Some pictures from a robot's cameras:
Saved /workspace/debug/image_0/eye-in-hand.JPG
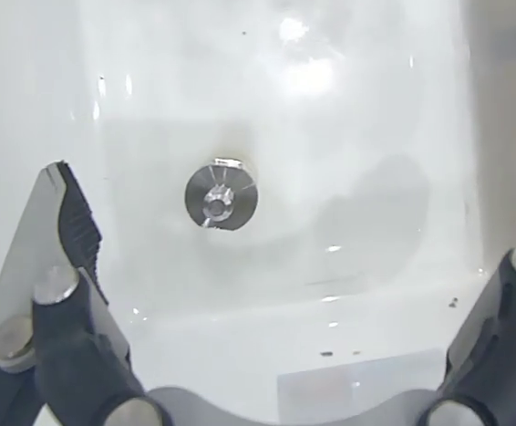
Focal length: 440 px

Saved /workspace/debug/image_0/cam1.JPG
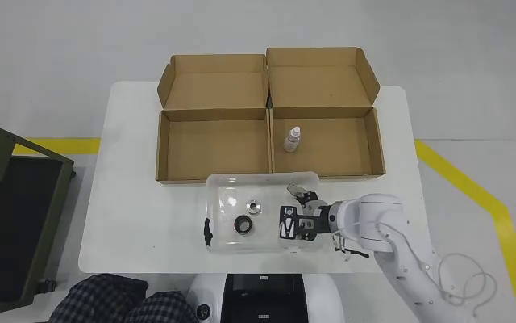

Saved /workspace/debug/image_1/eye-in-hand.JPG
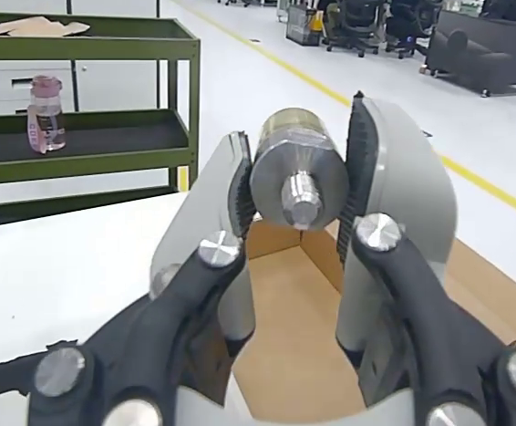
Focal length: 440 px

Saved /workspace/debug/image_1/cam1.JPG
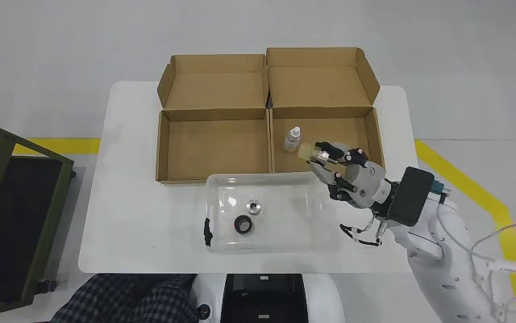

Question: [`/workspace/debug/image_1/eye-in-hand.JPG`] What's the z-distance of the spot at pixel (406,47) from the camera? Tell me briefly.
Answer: Around 425.3 centimetres.

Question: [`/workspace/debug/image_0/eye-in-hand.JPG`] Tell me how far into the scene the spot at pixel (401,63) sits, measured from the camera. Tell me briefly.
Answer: Estimated at 18.3 centimetres.

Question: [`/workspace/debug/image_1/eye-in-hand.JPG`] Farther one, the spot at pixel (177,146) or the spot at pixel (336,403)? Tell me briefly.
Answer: The spot at pixel (177,146) is more distant.

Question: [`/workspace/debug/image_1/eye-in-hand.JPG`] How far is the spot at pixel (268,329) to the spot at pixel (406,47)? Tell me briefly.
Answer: Just about 440.4 centimetres.

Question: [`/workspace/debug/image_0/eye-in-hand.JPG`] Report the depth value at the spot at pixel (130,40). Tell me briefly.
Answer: 18.1 centimetres or so.

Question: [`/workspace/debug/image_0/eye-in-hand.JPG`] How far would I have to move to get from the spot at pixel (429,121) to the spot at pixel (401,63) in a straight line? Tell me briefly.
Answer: It comes to 3.0 centimetres.

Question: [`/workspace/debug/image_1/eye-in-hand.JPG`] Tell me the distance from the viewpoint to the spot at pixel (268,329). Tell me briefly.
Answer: About 55.4 centimetres from the camera.

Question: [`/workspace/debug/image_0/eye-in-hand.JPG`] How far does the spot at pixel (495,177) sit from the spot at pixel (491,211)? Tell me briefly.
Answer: That's roughly 1.7 centimetres.

